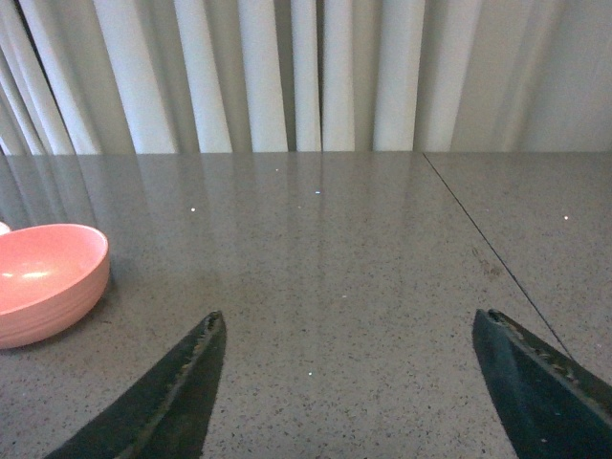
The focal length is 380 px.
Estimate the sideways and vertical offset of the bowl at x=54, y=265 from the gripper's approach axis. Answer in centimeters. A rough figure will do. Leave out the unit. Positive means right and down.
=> -26, 15
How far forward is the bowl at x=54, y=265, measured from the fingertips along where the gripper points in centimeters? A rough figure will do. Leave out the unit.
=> 23
